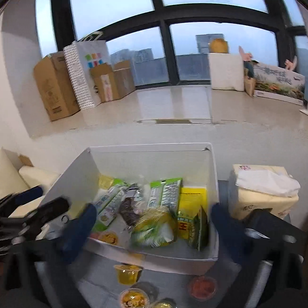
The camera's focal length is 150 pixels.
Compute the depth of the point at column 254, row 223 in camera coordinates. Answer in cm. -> 15.8
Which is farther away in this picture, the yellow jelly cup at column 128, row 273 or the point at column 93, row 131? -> point at column 93, row 131
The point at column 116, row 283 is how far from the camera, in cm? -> 16.8
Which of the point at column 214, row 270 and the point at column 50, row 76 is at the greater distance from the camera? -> point at column 50, row 76
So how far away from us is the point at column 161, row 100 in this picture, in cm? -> 52.9
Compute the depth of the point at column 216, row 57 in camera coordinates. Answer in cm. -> 48.7
